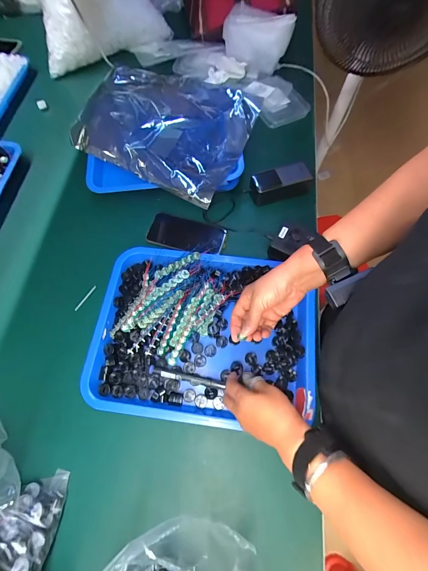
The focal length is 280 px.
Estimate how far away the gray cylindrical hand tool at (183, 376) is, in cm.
48.1
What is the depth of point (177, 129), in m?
0.531
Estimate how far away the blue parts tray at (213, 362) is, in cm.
50.5
